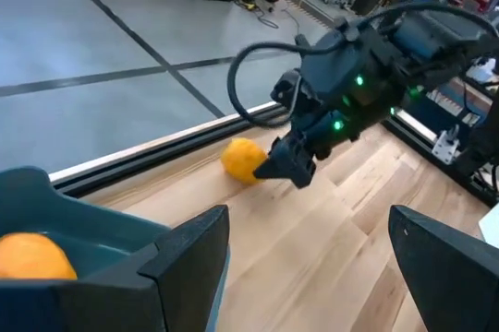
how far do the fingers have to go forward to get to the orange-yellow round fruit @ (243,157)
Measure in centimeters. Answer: Around 29.8 centimeters
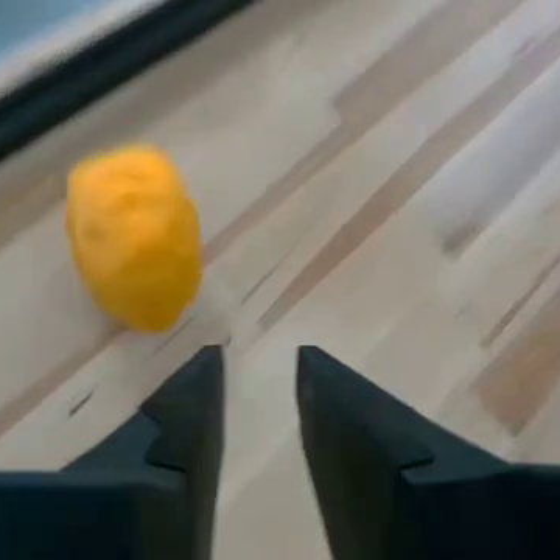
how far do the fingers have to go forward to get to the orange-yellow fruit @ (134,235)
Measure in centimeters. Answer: Around 8.5 centimeters
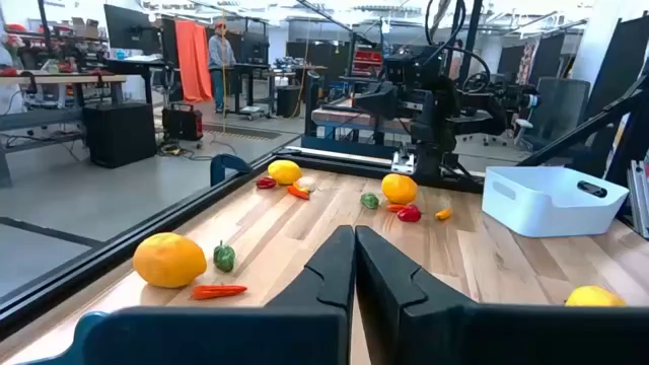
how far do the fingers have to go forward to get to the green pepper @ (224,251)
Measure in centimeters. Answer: Around 24.9 centimeters
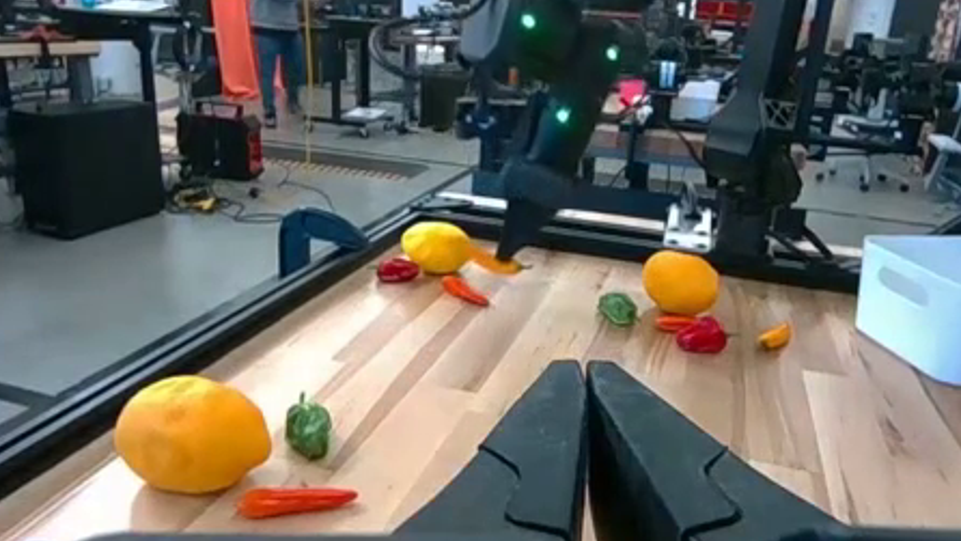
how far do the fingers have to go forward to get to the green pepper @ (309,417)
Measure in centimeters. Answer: Around 24.9 centimeters
